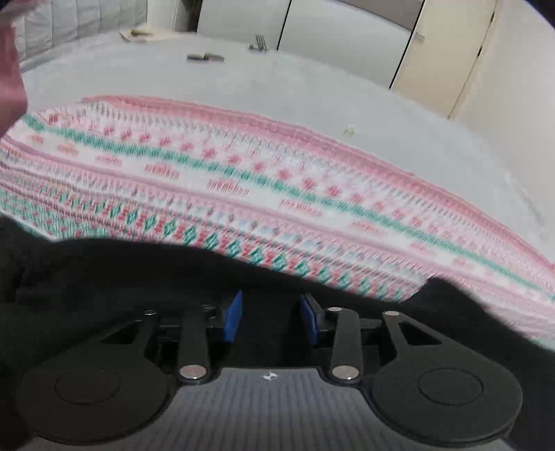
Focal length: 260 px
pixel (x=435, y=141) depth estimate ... 0.549 metres
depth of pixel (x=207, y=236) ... 0.182 metres
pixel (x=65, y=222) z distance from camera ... 0.157 metres
